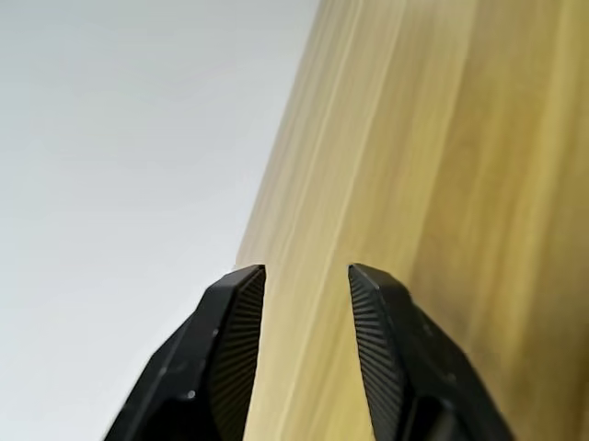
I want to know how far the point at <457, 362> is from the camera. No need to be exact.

58 mm

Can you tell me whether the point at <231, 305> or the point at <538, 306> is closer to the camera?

The point at <231, 305>

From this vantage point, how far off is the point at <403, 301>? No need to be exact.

67 mm

